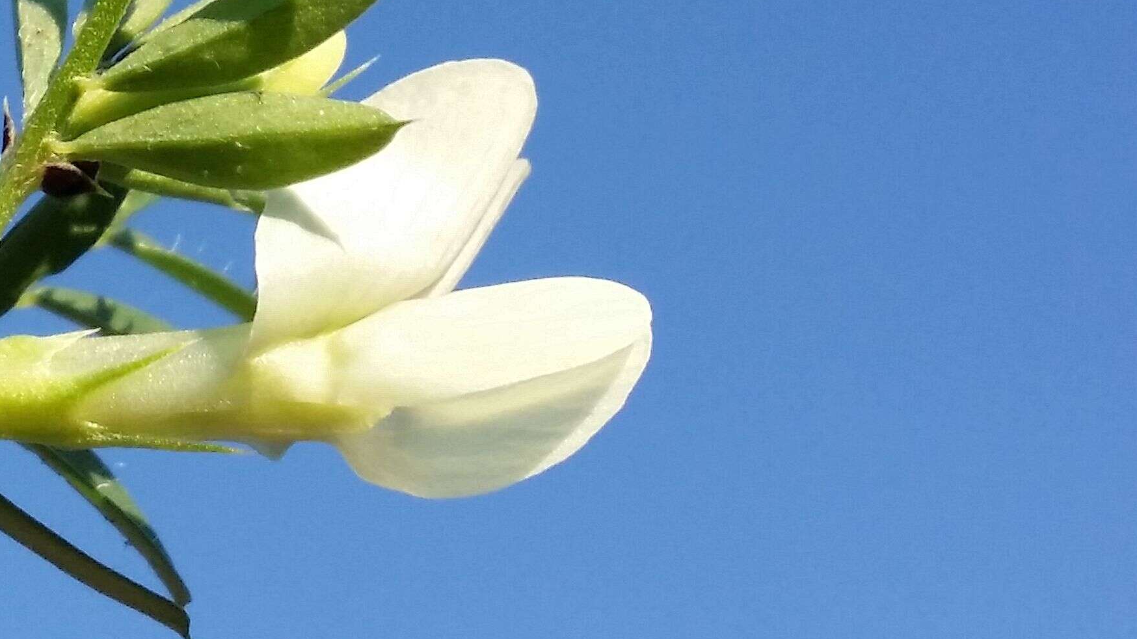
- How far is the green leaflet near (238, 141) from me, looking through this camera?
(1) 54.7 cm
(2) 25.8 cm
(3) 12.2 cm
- 3
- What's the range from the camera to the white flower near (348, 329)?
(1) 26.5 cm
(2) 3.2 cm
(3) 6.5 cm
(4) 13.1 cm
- 4
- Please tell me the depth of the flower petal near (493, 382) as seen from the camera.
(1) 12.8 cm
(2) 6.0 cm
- 1
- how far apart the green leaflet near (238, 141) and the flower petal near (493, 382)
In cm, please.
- 1.5 cm
